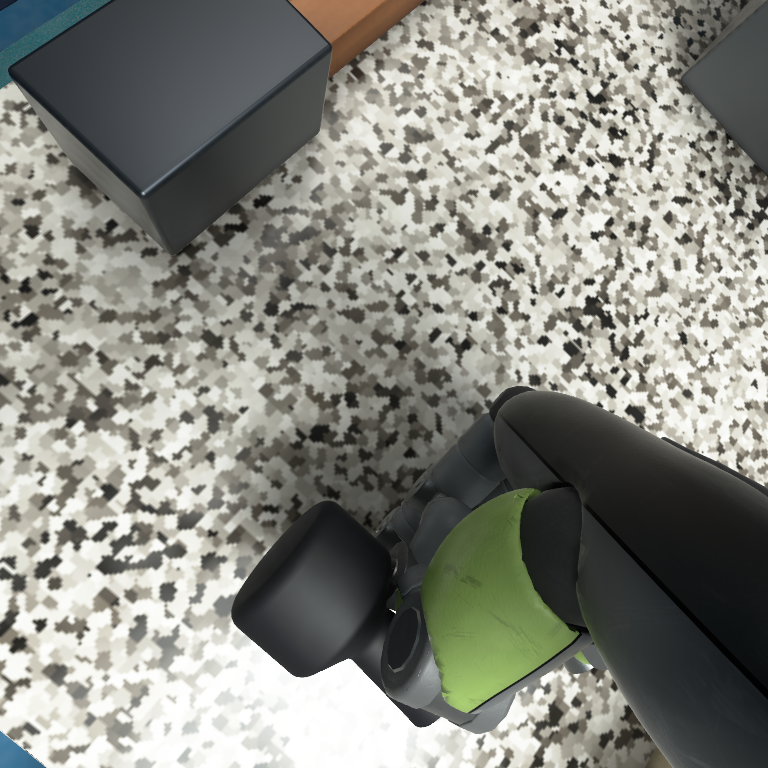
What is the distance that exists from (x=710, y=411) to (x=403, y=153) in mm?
184

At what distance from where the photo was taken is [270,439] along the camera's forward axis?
0.582 feet

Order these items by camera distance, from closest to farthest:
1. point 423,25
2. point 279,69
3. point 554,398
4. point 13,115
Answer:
point 554,398 < point 279,69 < point 13,115 < point 423,25

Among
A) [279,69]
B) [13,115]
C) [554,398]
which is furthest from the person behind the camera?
[13,115]

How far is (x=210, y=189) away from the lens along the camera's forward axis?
6.29 inches

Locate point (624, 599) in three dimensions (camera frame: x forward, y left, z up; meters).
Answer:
(0.065, -0.033, -0.029)

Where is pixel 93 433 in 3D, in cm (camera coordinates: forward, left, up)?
(16.4, 10.0, -1.7)

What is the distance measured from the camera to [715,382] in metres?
0.227

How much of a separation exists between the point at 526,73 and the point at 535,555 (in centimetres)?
22.9

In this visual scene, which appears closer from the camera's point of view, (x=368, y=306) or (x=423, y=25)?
(x=368, y=306)

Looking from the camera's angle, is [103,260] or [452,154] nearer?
[103,260]

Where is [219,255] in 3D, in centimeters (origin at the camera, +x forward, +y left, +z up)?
(18.1, 6.2, 4.9)

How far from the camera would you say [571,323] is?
213 millimetres

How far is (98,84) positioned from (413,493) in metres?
0.150

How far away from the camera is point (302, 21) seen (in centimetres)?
15.2

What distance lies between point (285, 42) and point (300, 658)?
17.6cm

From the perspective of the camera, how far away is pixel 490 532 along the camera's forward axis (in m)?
0.088

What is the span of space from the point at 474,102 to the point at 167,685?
0.856 feet

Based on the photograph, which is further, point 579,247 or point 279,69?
point 579,247

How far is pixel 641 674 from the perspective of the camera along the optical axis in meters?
0.061

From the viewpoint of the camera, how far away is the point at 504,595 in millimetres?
83

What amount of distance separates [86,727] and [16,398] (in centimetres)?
10.9

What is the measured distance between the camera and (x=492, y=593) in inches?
3.32
